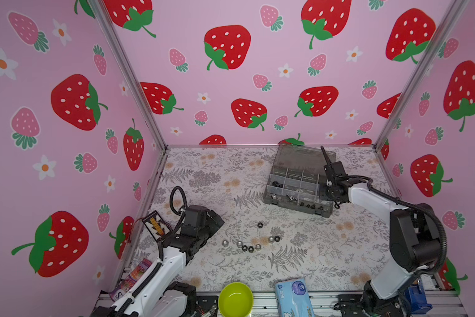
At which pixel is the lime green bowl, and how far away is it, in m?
(235, 300), 0.760 m
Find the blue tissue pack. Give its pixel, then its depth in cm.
(295, 305), 70.2 cm
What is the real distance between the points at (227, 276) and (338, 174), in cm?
53.9
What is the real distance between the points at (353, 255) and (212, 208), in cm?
60.4
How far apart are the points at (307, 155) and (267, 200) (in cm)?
36.8
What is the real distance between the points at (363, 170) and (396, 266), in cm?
66.3
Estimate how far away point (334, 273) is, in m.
0.83
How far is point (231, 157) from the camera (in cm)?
119.1
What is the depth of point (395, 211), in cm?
50.6
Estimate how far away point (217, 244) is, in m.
0.90
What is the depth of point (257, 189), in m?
1.06
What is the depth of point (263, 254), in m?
0.87
